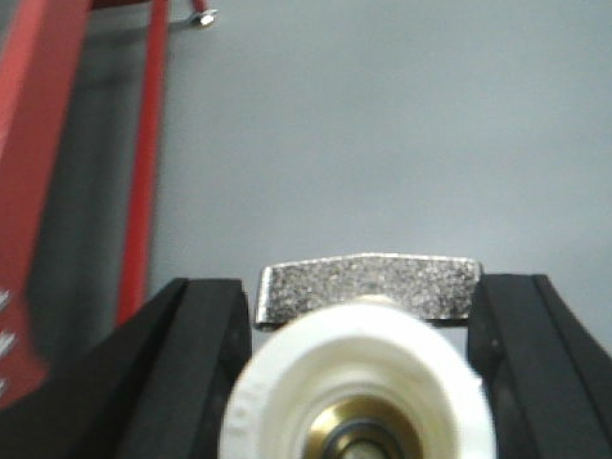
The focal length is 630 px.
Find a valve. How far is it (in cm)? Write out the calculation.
Position in the image: (358, 388)
Opposite edges: (235, 384), (481, 384)
Size in the image = 481 - 235 = 246 px
True size ≈ 4.5 cm
Depth = focal length * true size / size in the image = 630 * 4.5 / 246 = 11.5 cm
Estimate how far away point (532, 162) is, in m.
1.463
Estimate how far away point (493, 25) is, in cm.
177.2
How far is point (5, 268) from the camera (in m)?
0.577
